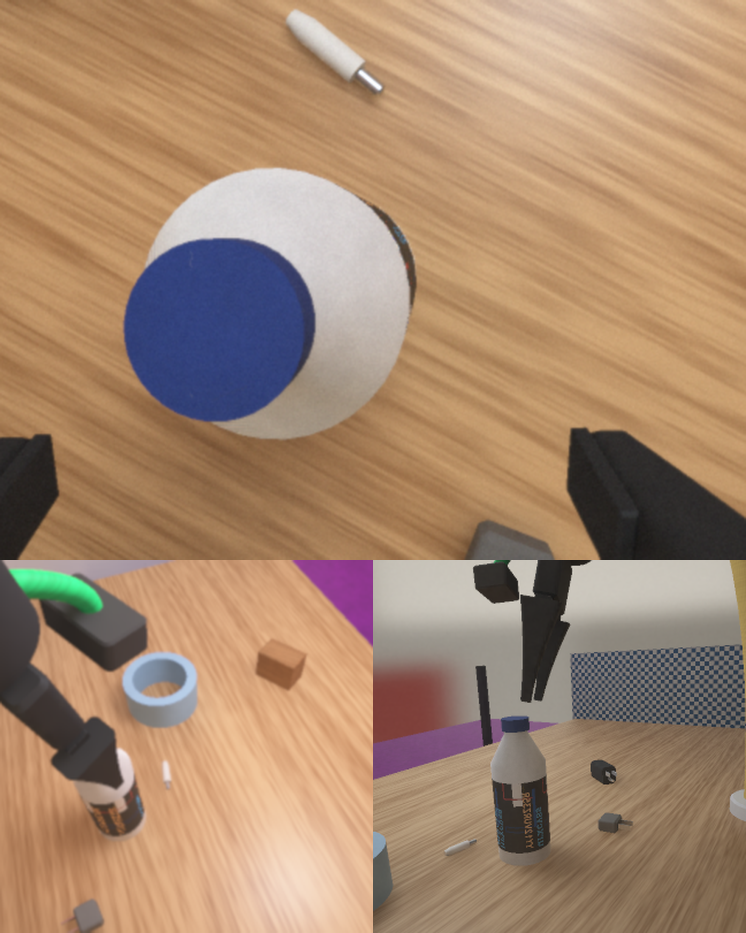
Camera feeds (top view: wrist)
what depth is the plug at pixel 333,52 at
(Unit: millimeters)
273 millimeters

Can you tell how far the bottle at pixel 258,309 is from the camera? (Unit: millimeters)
129 millimeters

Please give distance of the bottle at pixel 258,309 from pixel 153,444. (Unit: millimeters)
187 millimeters

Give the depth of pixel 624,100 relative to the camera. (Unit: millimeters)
276 millimeters

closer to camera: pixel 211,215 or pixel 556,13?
pixel 211,215

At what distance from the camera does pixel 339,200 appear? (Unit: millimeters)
171 millimeters

